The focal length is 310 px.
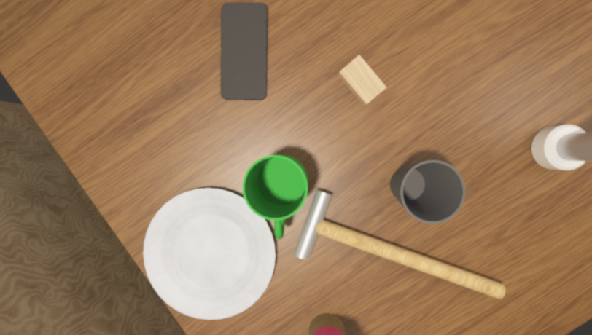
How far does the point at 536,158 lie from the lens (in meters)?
0.49

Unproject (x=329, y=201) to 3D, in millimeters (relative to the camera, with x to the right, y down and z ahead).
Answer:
(53, 54, 496)

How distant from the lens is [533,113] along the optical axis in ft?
1.62

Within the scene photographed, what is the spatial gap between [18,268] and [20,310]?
86mm

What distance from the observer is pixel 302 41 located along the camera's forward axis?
50.6 centimetres

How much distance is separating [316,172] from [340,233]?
0.10m

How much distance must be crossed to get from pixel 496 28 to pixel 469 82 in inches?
3.69

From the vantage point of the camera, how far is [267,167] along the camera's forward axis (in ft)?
1.69

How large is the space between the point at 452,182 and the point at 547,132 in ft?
0.62

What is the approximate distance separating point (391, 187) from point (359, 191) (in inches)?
2.10

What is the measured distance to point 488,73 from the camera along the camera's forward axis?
49.6 centimetres

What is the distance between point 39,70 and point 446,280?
0.76 meters

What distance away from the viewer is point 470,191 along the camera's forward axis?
50.5 cm

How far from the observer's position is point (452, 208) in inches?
16.28

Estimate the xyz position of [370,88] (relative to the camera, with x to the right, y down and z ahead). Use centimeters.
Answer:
(11.5, -12.3, 48.5)

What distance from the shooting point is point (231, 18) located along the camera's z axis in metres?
0.50

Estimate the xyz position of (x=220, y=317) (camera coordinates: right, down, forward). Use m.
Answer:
(-0.123, 0.246, 0.514)

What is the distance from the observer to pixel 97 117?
0.53m
